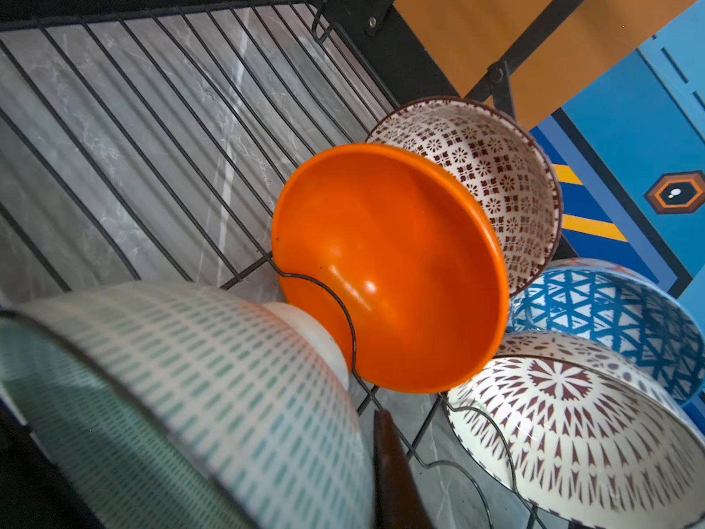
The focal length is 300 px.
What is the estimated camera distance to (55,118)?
0.15 m

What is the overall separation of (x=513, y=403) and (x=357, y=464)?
18.3 cm

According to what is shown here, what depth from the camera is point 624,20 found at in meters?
0.24

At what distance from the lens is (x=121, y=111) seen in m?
0.17

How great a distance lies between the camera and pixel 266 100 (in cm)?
21.8

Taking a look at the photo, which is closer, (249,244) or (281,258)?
(281,258)

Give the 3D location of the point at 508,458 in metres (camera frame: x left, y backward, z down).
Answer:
(-0.102, -0.193, 0.118)

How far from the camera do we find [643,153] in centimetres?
28.0

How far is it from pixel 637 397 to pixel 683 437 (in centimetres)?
2.5

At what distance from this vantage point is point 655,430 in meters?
0.15

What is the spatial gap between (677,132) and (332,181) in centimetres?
34.4

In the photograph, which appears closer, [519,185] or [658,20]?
[519,185]

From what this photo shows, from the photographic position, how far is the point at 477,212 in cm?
9.8

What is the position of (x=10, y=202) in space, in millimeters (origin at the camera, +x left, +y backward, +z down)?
(153, -136, -26)

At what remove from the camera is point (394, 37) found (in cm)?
22.1

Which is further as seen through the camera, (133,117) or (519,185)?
(133,117)

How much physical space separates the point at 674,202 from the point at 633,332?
18.3 cm
